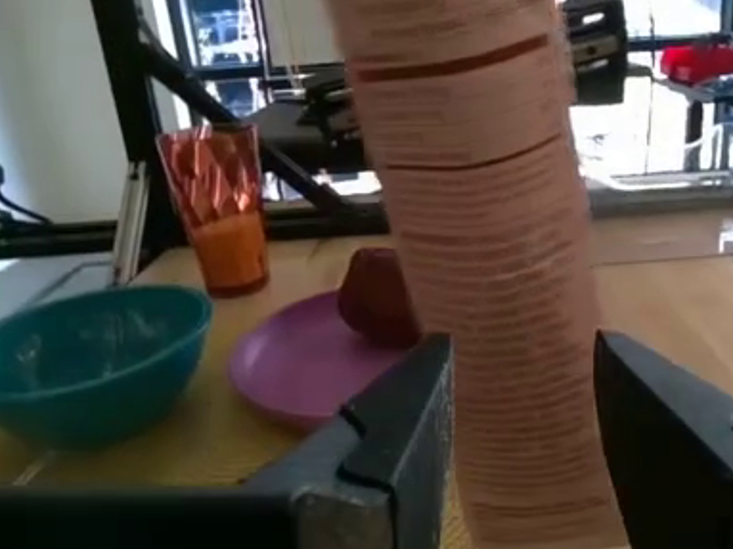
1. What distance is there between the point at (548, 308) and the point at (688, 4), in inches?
Approx. 145 inches.
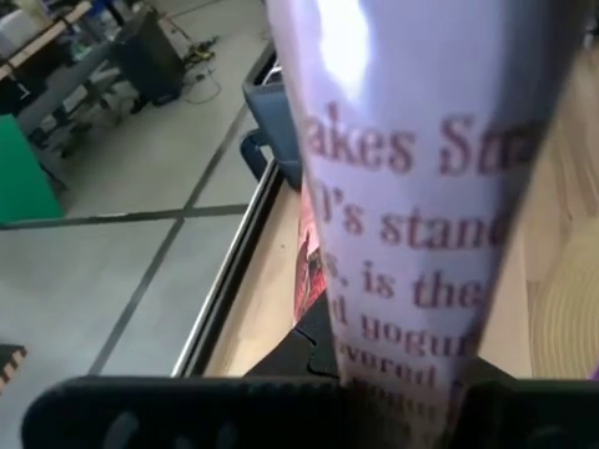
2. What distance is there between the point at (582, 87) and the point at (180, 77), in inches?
Approx. 147 inches.
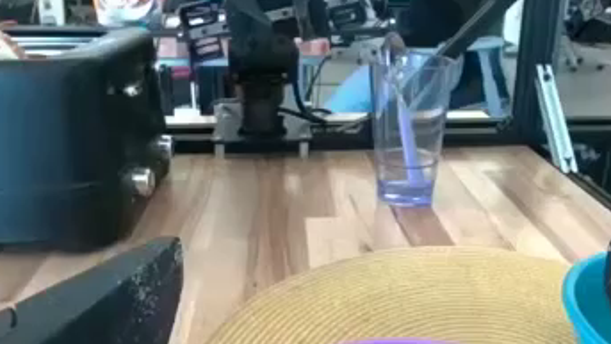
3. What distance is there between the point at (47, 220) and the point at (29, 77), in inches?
Approx. 5 inches.
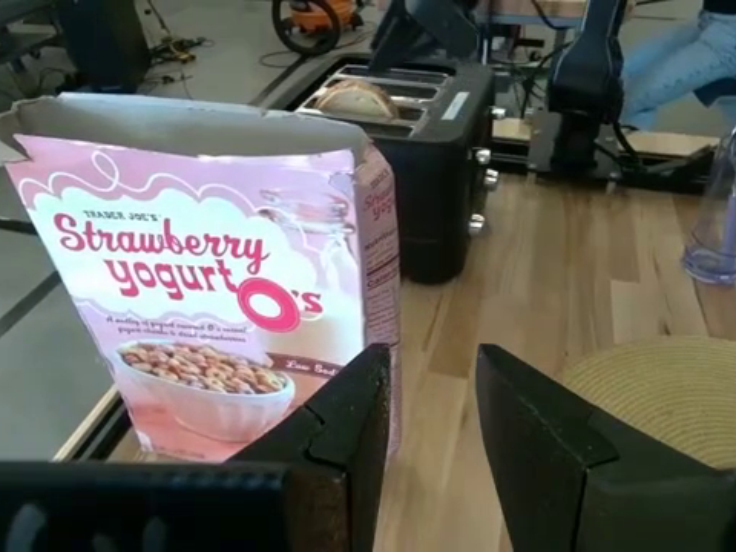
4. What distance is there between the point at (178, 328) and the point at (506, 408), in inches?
Approx. 11 inches.
